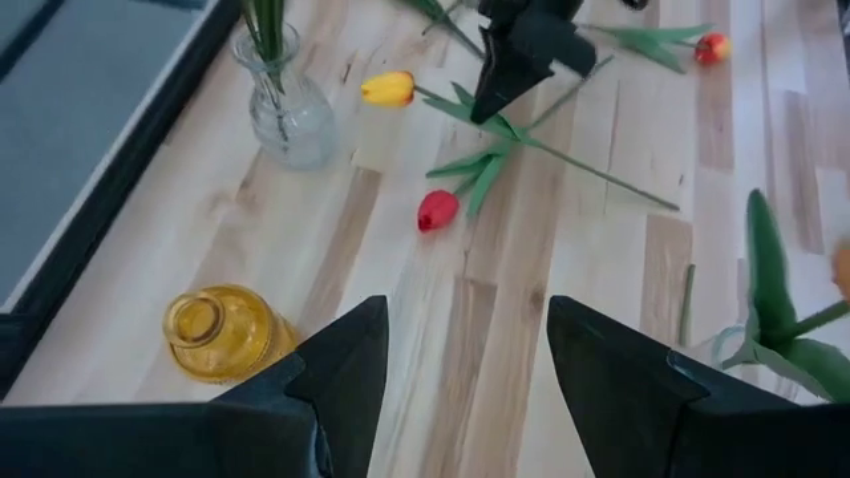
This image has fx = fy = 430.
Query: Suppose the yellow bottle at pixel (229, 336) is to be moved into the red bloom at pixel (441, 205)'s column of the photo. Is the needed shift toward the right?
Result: yes
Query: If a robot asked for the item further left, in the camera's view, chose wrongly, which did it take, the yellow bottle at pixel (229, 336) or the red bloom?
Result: the red bloom
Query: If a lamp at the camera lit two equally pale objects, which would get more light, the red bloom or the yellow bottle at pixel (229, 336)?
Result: the yellow bottle
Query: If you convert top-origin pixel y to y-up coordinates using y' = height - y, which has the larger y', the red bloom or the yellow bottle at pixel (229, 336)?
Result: the red bloom
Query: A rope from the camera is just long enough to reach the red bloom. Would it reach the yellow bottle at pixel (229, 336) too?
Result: yes
